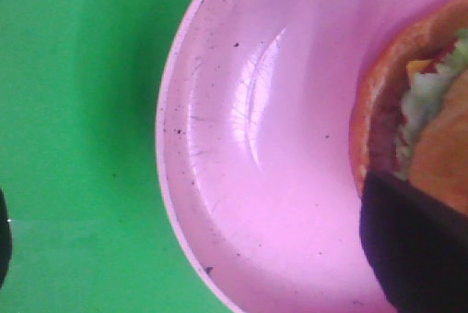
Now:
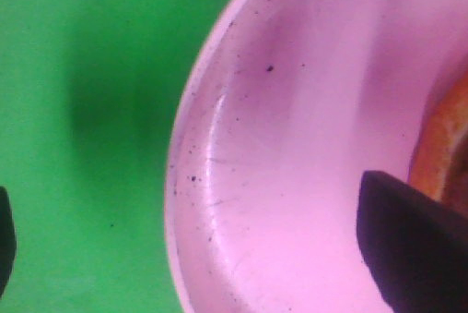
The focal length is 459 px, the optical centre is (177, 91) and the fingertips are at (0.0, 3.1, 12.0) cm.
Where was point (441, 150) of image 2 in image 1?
[366, 101]
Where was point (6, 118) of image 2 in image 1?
[31, 86]
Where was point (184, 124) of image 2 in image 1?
[170, 86]
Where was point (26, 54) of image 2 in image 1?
[47, 34]
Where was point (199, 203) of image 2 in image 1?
[184, 152]
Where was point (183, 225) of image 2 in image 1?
[172, 170]
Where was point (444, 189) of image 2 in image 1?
[369, 131]
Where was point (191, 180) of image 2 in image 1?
[177, 132]
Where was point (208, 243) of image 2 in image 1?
[191, 186]
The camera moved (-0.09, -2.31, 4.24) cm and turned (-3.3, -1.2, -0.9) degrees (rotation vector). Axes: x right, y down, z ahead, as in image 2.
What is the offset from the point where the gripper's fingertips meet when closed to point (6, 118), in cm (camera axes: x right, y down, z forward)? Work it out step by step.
Same point in image 1: (31, 86)
Lens distortion: small
Corrected for the turn = (31, 86) rotated by (3.3, 1.2, 0.9) degrees = (41, 57)
Shift in y = 57 − 118 = -61 px
Pixels from centre = 57 − 91 = -34 px
Depth = (focal length × move down − pixels from centre × move ahead) / shift = (459 × (-2.31) − (-34) × 4.24) / (-61) = (-1060.29 − (-144.16)) / (-61) = -916.13 / (-61) = 15.0 cm
Right of the camera = (x − centre x) × depth / focal length = (6 − 177) × 15.0 / 459 = -5.6 cm
Down from the camera = (y − centre y) × depth / focal length = (118 − 91) × 15.0 / 459 = 0.9 cm
Offset = (right, down, depth) − fingertips = (-5.6, 0.9, 15.0) − (0.0, 3.1, 12.0) = (-5.6, -2.2, 3.0) cm
Between the fingers? no
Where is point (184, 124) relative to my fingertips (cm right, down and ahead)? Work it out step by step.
Same point in image 1: (170, 86)
Lens distortion: small
Corrected for the turn = (170, 86) rotated by (3.3, 1.2, 0.9) degrees = (180, 59)
Shift in y = 59 − 124 = -65 px
Pixels from centre = 59 − 91 = -32 px
Depth = (focal length × move down − pixels from centre × move ahead) / shift = (459 × (-2.31) − (-32) × 4.24) / (-65) = (-1060.29 − (-135.68)) / (-65) = -924.61 / (-65) = 14.2 cm
Right of the camera = (x − centre x) × depth / focal length = (184 − 177) × 14.2 / 459 = 0.2 cm
Down from the camera = (y − centre y) × depth / focal length = (124 − 91) × 14.2 / 459 = 1.0 cm
Offset = (right, down, depth) − fingertips = (0.2, 1.0, 14.2) − (0.0, 3.1, 12.0) = (0.2, -2.1, 2.2) cm
Between the fingers? no
